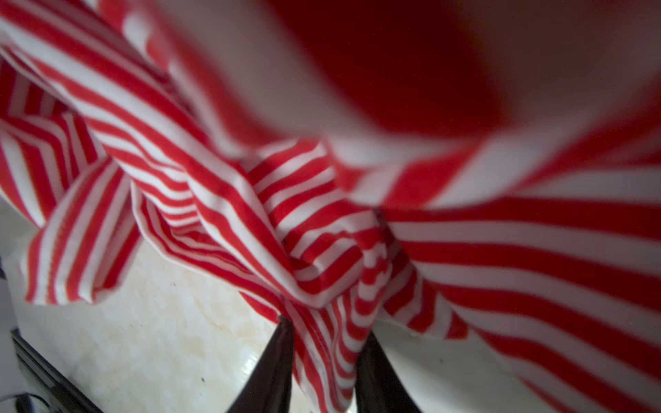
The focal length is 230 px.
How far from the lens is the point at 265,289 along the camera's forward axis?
0.096m

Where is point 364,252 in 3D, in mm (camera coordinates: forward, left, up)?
(76, -14, -17)

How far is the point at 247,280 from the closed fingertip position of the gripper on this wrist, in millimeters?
36

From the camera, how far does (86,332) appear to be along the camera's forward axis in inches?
9.87

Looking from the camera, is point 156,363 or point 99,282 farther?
point 156,363

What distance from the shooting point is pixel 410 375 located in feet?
0.306

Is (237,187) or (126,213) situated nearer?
(237,187)

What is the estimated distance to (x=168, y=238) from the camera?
0.343 feet

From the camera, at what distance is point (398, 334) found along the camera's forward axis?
0.093 m

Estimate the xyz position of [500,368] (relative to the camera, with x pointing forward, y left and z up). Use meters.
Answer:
(0.079, -0.061, -0.055)

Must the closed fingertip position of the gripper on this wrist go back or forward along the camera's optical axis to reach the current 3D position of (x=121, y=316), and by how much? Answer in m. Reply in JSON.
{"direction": "forward", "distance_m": 0.112}

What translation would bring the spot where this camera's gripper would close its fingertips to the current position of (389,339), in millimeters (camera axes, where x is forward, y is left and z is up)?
(1, -29, -5)

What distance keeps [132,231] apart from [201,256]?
0.035 metres

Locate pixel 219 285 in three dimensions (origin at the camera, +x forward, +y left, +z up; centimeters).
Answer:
(13.9, 6.2, -4.9)

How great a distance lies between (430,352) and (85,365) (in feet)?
1.265

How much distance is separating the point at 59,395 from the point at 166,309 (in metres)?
0.318

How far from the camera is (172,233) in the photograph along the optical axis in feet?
0.340

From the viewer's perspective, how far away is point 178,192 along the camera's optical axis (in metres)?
0.086

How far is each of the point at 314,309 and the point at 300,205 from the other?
0.036 meters

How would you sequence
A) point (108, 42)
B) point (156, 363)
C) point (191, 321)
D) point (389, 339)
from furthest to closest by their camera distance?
point (156, 363), point (191, 321), point (389, 339), point (108, 42)

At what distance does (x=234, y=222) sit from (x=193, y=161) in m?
0.023

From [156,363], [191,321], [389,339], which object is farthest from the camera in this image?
[156,363]

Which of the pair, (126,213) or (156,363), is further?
(156,363)

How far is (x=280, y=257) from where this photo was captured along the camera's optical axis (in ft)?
0.266

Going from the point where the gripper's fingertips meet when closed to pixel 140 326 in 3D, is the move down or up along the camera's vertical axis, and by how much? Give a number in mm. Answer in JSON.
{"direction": "down", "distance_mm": 50}

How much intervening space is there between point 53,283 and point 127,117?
7.8 cm

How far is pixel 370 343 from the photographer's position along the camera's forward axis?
0.074 meters
